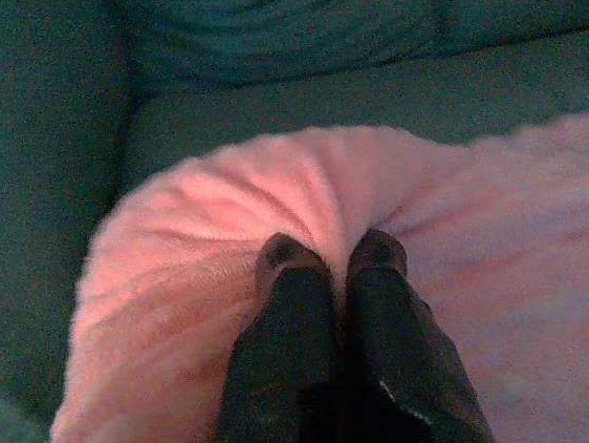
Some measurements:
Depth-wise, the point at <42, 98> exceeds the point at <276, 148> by 0.14 meters.
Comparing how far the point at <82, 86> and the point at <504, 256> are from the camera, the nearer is the point at <504, 256>.
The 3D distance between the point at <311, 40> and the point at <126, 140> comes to 0.26 meters.
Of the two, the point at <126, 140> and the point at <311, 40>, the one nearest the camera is the point at <126, 140>.
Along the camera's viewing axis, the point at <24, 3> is 0.30 meters out.
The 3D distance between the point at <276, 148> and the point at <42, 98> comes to 0.22 meters.
